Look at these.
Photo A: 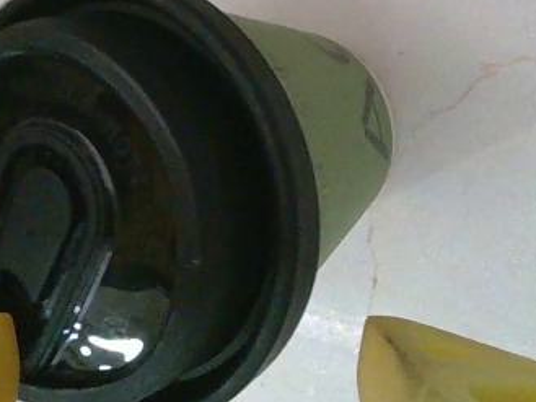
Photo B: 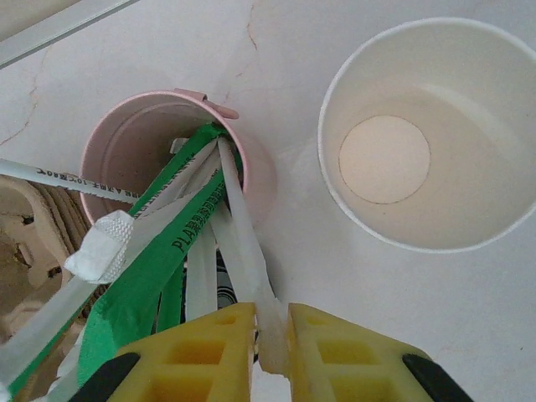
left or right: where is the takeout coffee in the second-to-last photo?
Left.
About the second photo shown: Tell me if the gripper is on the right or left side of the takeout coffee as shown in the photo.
Left.
